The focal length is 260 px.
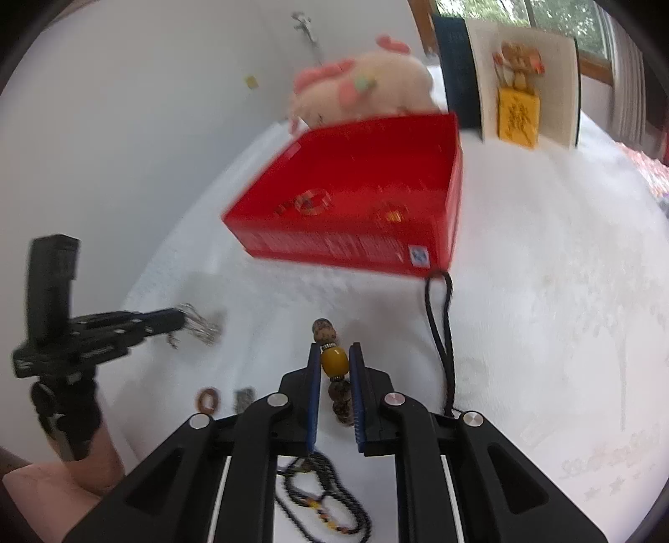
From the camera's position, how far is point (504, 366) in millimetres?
148

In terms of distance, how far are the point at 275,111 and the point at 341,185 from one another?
1.512 m

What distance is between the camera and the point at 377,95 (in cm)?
37.2

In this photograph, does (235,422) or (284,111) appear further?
(284,111)

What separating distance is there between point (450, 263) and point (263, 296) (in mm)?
194

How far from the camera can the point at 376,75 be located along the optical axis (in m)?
0.342

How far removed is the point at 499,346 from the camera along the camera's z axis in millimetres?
158

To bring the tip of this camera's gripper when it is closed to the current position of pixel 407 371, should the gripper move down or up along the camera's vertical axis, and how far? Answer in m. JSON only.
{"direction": "down", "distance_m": 0.028}

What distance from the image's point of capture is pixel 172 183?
3.199ft

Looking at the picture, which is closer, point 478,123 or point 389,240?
point 389,240

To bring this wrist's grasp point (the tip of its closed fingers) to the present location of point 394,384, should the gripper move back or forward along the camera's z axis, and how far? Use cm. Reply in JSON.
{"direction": "forward", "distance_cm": 4.5}

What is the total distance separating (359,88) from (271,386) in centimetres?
46.4

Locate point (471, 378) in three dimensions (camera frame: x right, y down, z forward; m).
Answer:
(0.097, 0.066, 0.155)

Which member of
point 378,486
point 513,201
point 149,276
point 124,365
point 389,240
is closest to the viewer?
point 378,486

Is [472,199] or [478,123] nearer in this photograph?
[472,199]

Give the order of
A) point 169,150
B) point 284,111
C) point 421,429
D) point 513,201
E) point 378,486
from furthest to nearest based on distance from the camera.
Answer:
1. point 284,111
2. point 169,150
3. point 513,201
4. point 378,486
5. point 421,429

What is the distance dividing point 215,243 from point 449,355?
15.05 inches

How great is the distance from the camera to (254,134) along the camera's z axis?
1327 mm

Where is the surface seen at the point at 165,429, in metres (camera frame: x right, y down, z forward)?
(-0.196, 0.169, 0.216)

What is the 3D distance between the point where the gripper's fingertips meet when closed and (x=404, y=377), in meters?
0.076

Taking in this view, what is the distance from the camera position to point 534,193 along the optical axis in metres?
0.221

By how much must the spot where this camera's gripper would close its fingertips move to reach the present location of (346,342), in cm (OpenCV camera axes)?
(1.0, 1.1, 8.0)

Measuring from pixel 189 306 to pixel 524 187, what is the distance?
39.8cm

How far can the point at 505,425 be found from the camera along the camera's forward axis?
12.5 cm

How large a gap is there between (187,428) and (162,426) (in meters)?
0.263

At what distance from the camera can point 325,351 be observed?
4.65 inches

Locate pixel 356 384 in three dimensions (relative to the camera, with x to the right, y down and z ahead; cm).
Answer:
(0.8, 3.5, 8.6)
